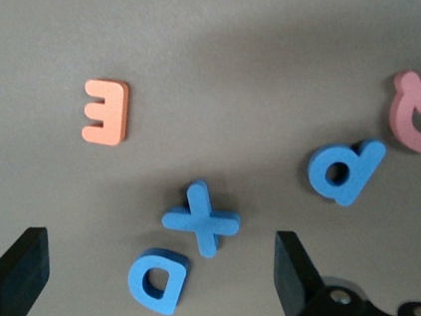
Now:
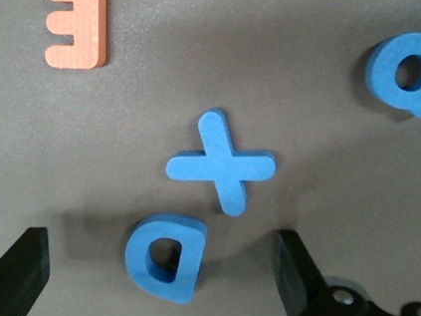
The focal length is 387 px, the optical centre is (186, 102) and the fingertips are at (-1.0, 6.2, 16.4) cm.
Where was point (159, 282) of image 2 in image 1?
[151, 298]
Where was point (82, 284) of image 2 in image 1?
[93, 294]
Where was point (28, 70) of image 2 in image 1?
[67, 141]
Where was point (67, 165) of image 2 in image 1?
[88, 211]
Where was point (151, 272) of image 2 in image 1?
[146, 290]
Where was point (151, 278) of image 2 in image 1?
[146, 295]
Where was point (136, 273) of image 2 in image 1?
[135, 290]
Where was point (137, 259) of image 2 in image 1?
[136, 281]
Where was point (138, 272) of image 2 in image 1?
[136, 290]
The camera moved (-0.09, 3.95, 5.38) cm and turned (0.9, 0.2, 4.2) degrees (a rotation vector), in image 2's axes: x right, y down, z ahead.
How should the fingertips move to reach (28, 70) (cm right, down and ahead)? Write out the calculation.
Match in image 1: (67, 141)
Lens distortion: small
Without the rotation = (67, 141) rotated by (-0.9, -0.2, -4.2) degrees = (69, 156)
Disparity in y = 156 - 70 = 86 px
Pixels from centre = 156 - 102 = 54 px
Depth = (focal length * move down - pixels from centre * move ahead) / disparity = (387 * 3.95 - 54 * 5.38) / 86 = (1528.65 - 290.52) / 86 = 1238.13 / 86 = 14.4 cm
Right of the camera = (x - centre x) * depth / focal length = (28 - 186) * 14.4 / 387 = -5.9 cm
Down from the camera = (y - centre y) * depth / focal length = (70 - 102) * 14.4 / 387 = -1.2 cm
Offset = (right, down, depth) - fingertips = (-5.9, -1.2, 14.4) - (-1.0, 6.2, 16.4) = (-4.9, -7.4, -2.0) cm
Between the fingers? no
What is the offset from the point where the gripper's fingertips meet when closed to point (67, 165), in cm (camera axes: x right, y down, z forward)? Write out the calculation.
Match in image 1: (88, 211)
Lens distortion: small
Without the rotation = (88, 211) rotated by (-0.9, -0.2, -4.2) degrees = (95, 225)
Disparity in y = 225 - 165 = 60 px
Pixels from centre = 225 - 102 = 123 px
Depth = (focal length * move down - pixels from centre * move ahead) / disparity = (387 * 3.95 - 123 * 5.38) / 60 = (1528.65 - 661.74) / 60 = 866.91 / 60 = 14.4 cm
Right of the camera = (x - centre x) * depth / focal length = (67 - 186) * 14.4 / 387 = -4.4 cm
Down from the camera = (y - centre y) * depth / focal length = (165 - 102) * 14.4 / 387 = 2.3 cm
Offset = (right, down, depth) - fingertips = (-4.4, 2.3, 14.4) - (-1.0, 6.2, 16.4) = (-3.4, -3.9, -2.0) cm
Between the fingers? no
